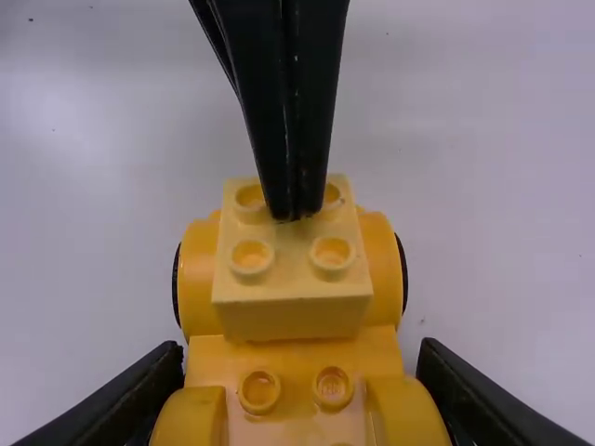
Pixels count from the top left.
In the wrist view, the vertical jog that puts the tool tip in line with the yellow block at (292, 281) is 3cm up.
